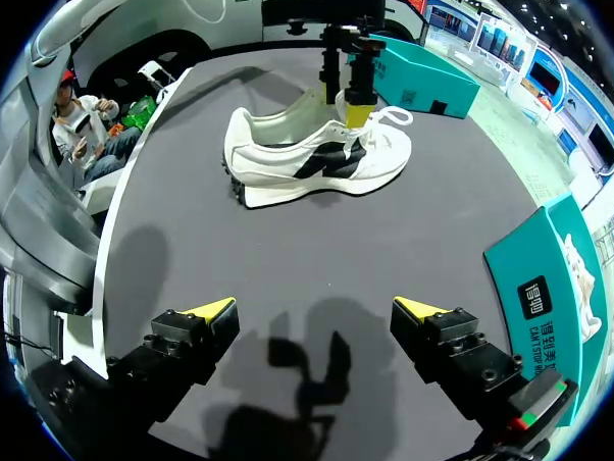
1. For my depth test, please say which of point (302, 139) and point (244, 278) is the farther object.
point (302, 139)
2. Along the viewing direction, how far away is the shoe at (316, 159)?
247 millimetres
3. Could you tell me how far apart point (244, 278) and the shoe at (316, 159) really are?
167 millimetres
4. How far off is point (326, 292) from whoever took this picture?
244 millimetres
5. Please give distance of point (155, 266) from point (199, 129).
308 millimetres
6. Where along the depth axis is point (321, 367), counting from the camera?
201 millimetres
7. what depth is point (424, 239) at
280 millimetres
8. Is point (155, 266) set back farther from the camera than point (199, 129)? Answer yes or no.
no
